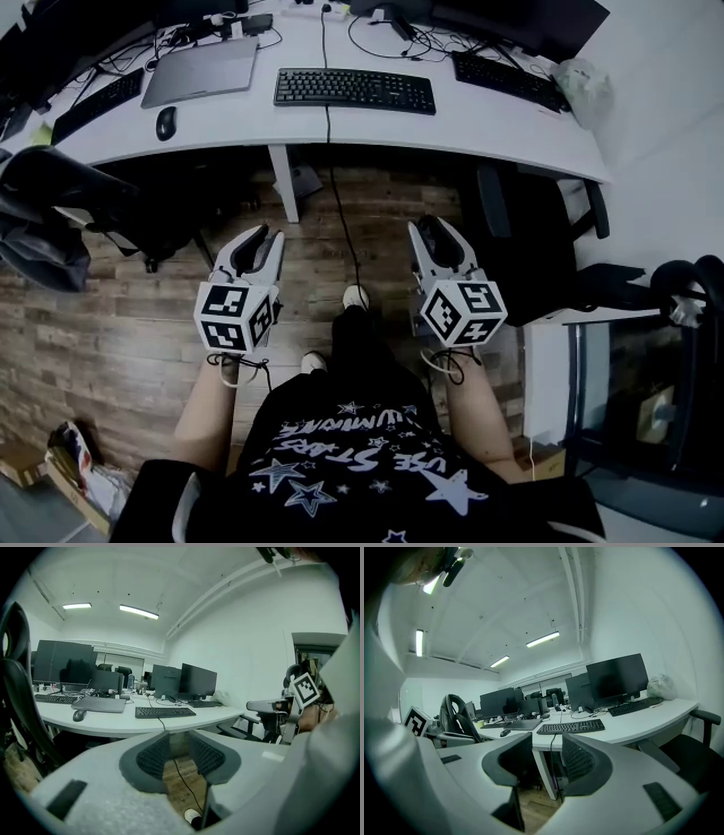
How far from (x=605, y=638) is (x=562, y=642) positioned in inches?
81.72

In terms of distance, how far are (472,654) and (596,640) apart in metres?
4.926

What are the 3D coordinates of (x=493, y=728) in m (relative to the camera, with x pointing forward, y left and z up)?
(0.860, 0.603, -0.438)

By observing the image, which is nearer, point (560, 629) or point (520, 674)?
point (560, 629)

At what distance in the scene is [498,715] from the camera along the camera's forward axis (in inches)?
42.20

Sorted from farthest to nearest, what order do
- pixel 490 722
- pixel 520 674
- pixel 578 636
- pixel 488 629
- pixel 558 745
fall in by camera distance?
pixel 520 674
pixel 578 636
pixel 488 629
pixel 490 722
pixel 558 745

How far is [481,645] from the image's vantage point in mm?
2727

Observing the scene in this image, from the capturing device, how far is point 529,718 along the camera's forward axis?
40.59 inches

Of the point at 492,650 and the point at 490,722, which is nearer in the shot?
the point at 490,722

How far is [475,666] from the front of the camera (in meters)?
3.626

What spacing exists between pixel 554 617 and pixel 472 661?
14.014ft

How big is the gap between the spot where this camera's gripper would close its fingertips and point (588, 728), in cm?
45.5

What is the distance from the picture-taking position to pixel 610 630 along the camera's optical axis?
124.6 cm

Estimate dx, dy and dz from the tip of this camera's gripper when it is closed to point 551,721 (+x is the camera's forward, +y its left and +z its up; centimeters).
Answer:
(70.8, -6.5, -24.6)

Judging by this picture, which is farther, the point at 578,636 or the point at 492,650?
the point at 492,650

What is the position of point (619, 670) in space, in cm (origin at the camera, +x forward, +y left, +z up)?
(63.5, -69.7, 18.7)

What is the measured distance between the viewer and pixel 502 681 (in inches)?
185.09

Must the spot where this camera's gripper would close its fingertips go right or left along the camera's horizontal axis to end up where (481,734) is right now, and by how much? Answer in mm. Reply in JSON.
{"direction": "left", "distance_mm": 649}

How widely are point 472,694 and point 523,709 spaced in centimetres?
373.0

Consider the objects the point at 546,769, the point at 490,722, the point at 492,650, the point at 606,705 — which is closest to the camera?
the point at 546,769

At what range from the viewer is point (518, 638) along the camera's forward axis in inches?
117.03

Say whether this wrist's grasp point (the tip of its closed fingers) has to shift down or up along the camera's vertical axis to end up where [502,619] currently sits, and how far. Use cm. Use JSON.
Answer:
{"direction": "up", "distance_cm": 222.9}

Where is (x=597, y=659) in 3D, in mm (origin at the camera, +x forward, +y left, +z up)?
(2477, -1748, 1042)

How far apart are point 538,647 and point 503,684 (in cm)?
289.3

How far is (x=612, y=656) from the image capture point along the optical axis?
1.470m

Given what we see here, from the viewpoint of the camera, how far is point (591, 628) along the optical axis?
2.168 metres

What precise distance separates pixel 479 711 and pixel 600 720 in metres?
2.144
